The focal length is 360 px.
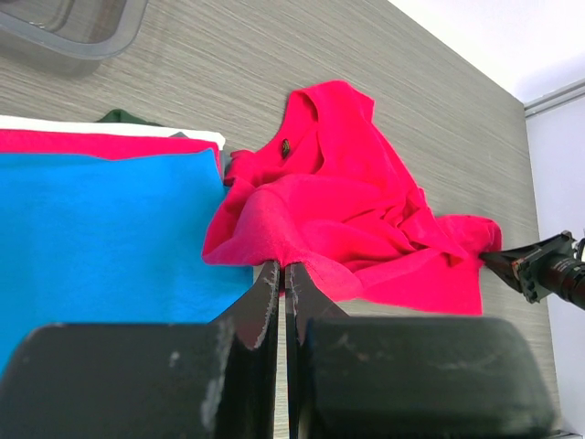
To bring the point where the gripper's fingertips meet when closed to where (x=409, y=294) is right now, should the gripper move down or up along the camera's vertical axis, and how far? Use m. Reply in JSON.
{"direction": "down", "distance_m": 0.081}

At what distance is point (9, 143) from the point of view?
0.242 metres

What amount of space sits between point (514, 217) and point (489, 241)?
186mm

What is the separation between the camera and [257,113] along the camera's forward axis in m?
0.417

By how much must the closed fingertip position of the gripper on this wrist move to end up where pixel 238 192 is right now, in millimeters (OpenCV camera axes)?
(-41, -42, 140)

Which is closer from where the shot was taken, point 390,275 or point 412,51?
point 390,275

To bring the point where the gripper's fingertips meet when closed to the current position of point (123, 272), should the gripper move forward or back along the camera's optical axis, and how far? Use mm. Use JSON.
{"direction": "forward", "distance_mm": 88}

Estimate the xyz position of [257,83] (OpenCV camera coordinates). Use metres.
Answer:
(-0.043, -0.164, 0.426)

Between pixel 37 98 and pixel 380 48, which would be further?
pixel 380 48

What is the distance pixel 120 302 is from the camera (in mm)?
230

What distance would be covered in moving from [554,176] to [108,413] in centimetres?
100.1

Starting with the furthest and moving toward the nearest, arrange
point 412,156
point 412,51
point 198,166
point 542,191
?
point 542,191 > point 412,51 > point 412,156 > point 198,166

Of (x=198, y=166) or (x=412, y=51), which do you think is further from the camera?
(x=412, y=51)

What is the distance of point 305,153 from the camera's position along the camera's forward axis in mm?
435

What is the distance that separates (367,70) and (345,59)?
0.045 metres

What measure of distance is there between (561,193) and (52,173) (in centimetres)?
94.0

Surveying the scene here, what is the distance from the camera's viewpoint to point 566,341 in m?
0.707

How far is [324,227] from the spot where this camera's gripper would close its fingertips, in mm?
263

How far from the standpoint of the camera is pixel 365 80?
0.539 m

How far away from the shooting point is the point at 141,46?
1.170 feet

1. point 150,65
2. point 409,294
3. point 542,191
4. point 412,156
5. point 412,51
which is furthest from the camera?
point 542,191

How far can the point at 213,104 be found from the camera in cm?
38.8

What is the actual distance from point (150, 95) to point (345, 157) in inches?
9.56

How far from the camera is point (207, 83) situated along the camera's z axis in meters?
0.389

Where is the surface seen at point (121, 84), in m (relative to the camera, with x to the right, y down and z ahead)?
(-0.163, -0.130, 0.338)

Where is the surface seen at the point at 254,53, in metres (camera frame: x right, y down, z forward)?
(-0.047, -0.204, 0.434)

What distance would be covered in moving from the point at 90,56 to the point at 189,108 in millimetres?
134
